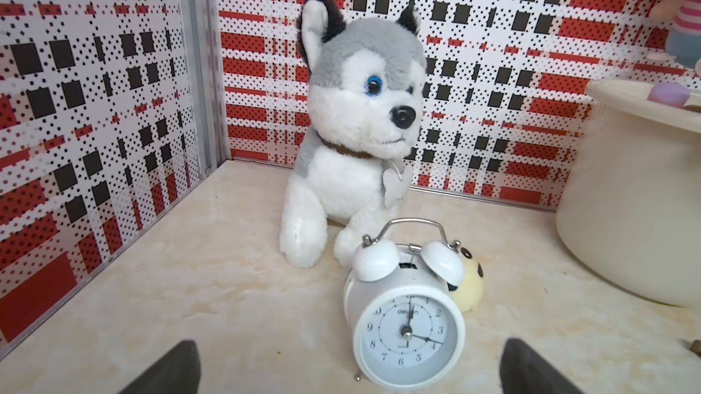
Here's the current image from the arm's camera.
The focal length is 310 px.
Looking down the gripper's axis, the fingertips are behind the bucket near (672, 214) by 17.4 cm.
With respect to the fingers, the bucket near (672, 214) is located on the right.
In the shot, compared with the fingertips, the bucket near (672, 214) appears higher.
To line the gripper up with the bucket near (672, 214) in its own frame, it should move 29.1 cm to the right and 6.4 cm down.
